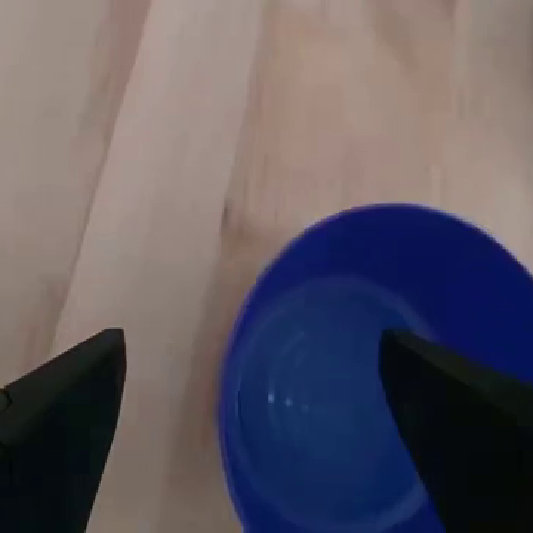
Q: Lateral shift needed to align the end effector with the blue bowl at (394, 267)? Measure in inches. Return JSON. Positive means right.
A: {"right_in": 2.4}
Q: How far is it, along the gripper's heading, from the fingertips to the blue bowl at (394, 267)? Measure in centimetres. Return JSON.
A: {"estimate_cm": 8.2}
